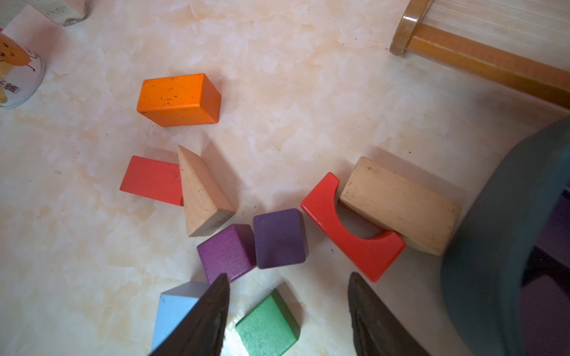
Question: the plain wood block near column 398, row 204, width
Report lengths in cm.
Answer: 3.0cm.

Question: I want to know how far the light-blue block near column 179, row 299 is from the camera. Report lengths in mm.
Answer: 123mm.

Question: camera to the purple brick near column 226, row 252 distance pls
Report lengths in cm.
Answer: 12.6cm.

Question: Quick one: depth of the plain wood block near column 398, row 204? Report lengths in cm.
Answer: 11.6cm.

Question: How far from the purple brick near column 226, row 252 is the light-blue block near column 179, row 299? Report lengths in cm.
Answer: 3.9cm.

